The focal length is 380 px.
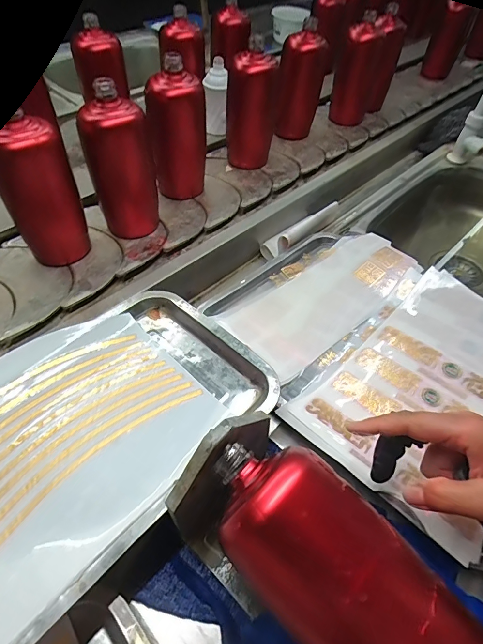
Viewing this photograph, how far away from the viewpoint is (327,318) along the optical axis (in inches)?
19.24

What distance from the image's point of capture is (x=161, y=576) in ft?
0.977

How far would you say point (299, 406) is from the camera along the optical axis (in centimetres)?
38.5

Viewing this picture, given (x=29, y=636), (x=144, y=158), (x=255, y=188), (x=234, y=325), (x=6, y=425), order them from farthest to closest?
(x=255, y=188)
(x=144, y=158)
(x=234, y=325)
(x=6, y=425)
(x=29, y=636)

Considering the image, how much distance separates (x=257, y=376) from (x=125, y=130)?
1.112ft

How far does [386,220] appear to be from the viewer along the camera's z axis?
74.9 centimetres

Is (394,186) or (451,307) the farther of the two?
(394,186)

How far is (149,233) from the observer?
0.565m

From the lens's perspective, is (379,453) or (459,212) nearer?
(379,453)

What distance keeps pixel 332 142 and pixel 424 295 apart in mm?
437

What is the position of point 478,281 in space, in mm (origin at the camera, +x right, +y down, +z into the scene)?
(422, -72, 676)

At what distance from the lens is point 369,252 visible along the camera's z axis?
22.05 inches

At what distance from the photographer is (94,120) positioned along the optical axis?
45.1 centimetres

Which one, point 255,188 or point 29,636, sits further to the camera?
point 255,188

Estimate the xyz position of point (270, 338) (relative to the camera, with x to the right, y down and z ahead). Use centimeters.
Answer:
(3.4, 2.0, 45.2)

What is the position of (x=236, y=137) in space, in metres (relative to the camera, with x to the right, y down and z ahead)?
(-0.008, -0.334, 0.688)

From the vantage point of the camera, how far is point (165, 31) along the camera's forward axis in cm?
72.2

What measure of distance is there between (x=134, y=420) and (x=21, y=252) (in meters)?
0.329

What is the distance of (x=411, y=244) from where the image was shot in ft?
2.642

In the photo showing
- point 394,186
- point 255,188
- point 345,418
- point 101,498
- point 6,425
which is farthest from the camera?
point 394,186

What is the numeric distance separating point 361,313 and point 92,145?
39.9 cm

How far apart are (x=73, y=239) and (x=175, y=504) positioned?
0.389 metres

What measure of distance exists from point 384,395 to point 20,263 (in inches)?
19.27
